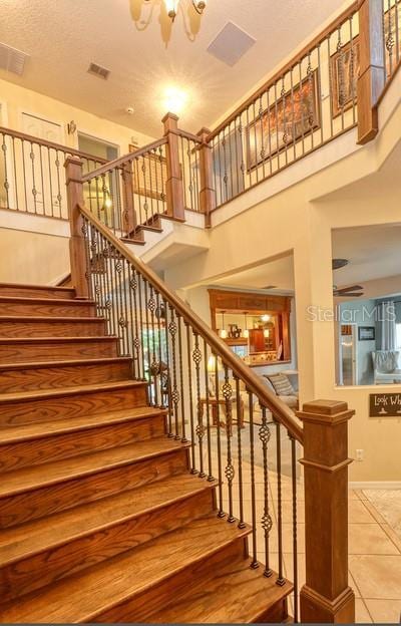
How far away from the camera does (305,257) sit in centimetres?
308

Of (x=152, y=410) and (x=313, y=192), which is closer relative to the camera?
(x=152, y=410)

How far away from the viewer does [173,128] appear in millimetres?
3879

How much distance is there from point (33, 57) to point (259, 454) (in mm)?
6308

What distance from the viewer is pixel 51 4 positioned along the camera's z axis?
3688 millimetres

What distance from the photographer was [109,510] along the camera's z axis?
159 centimetres

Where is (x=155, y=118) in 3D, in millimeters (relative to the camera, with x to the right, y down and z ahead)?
(-808, -3512, 5754)

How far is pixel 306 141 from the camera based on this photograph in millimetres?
3643

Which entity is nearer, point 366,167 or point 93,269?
point 366,167

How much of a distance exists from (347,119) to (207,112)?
2.67m

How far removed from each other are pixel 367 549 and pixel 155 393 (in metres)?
1.88

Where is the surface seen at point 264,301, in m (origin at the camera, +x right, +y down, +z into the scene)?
(1.50, -0.27, 7.51)

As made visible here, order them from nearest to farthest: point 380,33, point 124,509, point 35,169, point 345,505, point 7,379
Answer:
point 345,505, point 124,509, point 7,379, point 380,33, point 35,169

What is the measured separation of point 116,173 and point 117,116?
2.59 metres

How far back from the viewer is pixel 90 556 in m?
1.42

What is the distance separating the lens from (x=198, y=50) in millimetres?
4496

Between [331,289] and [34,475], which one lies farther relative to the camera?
[331,289]

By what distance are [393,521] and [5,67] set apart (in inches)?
276

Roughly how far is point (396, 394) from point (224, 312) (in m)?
3.87

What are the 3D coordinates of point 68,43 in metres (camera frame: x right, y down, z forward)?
(-1.75, -3.58, 4.22)

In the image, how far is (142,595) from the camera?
1.32 meters

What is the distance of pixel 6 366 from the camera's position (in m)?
2.05

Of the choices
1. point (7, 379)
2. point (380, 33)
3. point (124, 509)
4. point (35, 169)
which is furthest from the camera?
point (35, 169)
